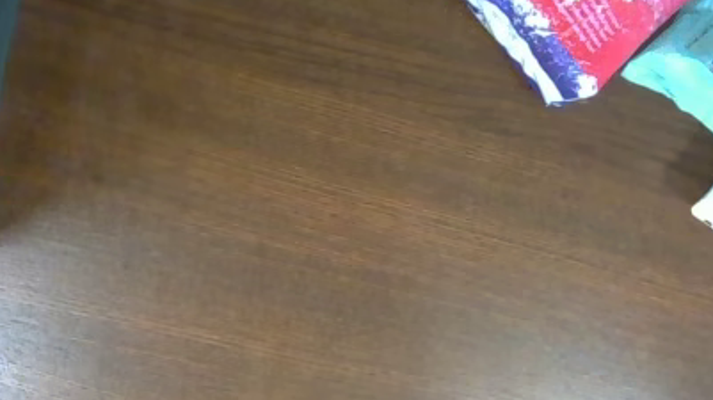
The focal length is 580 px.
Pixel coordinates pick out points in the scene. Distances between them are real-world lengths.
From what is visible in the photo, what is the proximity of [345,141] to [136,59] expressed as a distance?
134 millimetres

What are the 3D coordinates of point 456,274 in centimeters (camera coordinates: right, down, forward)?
(6.2, 4.7, 36.0)

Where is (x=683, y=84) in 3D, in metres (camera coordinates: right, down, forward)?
(0.188, -0.066, 0.337)

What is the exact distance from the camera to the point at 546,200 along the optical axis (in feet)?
1.181

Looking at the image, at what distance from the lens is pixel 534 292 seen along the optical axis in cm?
36.2

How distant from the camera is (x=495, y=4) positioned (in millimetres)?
311

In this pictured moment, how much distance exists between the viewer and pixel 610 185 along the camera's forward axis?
361 mm

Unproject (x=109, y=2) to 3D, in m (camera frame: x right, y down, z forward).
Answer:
(-0.145, -0.116, 0.346)

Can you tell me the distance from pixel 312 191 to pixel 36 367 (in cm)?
20.6

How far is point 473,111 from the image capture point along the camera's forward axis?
1.169ft

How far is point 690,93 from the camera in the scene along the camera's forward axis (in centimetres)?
33.8

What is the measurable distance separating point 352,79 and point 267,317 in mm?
155

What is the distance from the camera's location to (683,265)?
1.197 ft

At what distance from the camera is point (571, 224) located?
14.22 inches

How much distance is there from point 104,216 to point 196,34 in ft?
0.403

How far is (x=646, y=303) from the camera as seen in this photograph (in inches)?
14.38

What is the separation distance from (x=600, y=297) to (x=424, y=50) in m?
0.190

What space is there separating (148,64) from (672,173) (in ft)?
1.077
